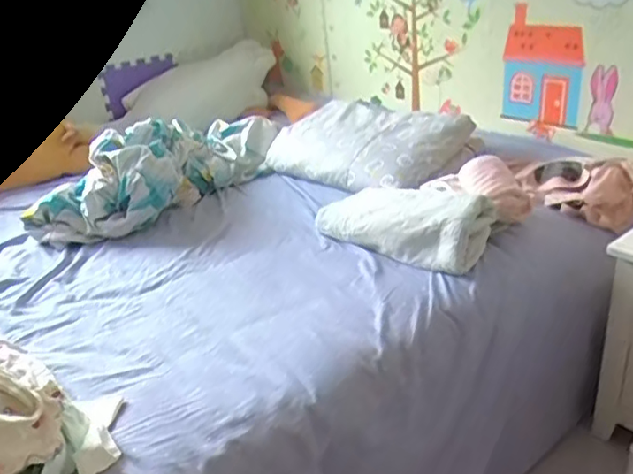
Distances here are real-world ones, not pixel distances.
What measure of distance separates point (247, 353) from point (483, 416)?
456 millimetres

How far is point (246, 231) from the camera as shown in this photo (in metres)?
1.39

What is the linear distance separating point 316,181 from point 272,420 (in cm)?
83.2

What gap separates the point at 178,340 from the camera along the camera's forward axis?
1012 mm

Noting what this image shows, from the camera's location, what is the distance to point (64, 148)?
1.95 m

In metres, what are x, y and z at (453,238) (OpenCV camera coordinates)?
(0.257, 0.002, 1.095)

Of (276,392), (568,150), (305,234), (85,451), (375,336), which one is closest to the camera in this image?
(85,451)

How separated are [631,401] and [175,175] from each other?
1140 mm

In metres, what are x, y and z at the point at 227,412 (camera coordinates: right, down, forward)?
(-0.127, 0.251, 0.839)

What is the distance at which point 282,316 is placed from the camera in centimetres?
104.0

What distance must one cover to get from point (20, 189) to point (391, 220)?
1.25 meters

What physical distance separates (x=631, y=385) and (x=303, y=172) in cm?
91.5

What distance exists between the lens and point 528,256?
4.187 ft

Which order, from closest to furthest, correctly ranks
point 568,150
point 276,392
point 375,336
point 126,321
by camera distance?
point 276,392 → point 375,336 → point 126,321 → point 568,150

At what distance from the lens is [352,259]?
121.7 cm

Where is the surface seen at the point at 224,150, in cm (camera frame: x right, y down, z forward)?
(-26.4, -24.9, 169.1)

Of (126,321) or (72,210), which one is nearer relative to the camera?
(126,321)

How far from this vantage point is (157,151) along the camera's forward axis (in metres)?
1.40

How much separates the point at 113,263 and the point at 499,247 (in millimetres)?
847

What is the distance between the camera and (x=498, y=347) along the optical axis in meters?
1.11

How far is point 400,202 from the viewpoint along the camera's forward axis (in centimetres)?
122.7

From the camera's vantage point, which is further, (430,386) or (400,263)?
(400,263)

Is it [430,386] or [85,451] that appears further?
[430,386]
